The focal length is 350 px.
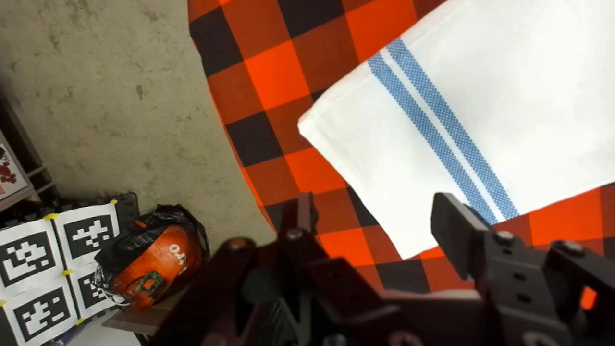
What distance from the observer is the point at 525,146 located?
0.225 m

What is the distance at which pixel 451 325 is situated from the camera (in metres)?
0.087

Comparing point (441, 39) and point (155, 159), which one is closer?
point (441, 39)

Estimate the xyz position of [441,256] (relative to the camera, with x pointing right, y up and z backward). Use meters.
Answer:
(0.113, -0.070, -0.296)

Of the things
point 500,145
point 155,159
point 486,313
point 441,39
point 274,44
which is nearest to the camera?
point 486,313

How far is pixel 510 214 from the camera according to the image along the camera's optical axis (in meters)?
0.244

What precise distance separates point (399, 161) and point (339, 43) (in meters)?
0.093

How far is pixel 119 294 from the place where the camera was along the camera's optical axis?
1203mm

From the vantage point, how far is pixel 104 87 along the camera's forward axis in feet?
4.217

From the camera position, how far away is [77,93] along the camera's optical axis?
4.426 feet

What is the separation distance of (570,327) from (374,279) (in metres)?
0.224

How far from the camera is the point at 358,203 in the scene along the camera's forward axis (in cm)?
29.4

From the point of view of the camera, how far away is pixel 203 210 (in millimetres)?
1400

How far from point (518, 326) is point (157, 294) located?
137.1cm

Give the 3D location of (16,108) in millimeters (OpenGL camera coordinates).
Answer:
(-1229, 274, -1491)

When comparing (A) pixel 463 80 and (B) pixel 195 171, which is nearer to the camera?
(A) pixel 463 80

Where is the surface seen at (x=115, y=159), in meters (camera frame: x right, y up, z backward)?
(-0.787, 0.056, -1.443)

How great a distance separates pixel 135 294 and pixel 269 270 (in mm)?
1293

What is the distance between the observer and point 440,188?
0.838ft

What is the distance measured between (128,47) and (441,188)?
1208 mm

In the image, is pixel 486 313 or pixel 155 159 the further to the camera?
pixel 155 159

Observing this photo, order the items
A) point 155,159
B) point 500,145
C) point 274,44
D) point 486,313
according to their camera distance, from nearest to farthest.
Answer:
point 486,313
point 500,145
point 274,44
point 155,159

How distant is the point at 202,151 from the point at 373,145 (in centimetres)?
109.4
